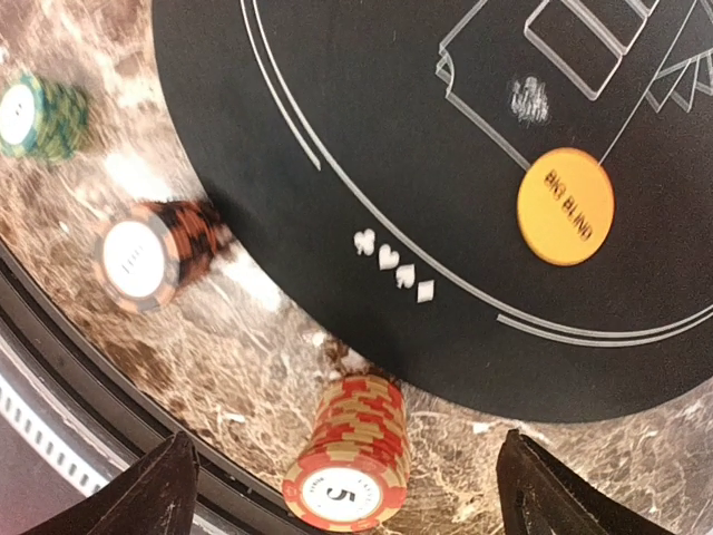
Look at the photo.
Between the surface at <173, 61> and the surface at <66, 467>, which is further from where the shot was taken? Answer in a sentence.
=> Checking the surface at <66, 467> against the surface at <173, 61>, the farther from the camera turns out to be the surface at <66, 467>.
Depth of the surface at <586, 137> from the viewer (meters)? Answer in a sentence.
=> The range from the camera to the surface at <586, 137> is 0.140 metres.
Which one is deeper in the image, the surface at <167, 314> or the surface at <420, 56>? Answer in a sentence.
=> In terms of distance to the camera, between the surface at <420, 56> and the surface at <167, 314> the larger belongs to the surface at <167, 314>.
Who's farther from the camera here, the surface at <49, 112> or the surface at <41, 192>? Answer in a sentence.
=> Seen from the camera, of the surface at <49, 112> and the surface at <41, 192> the further one is the surface at <41, 192>.
From the surface at <420, 56>, how far is the surface at <66, 467> (meters)? Answer in a sentence.
=> The vector from the surface at <420, 56> to the surface at <66, 467> has a length of 0.319 metres.
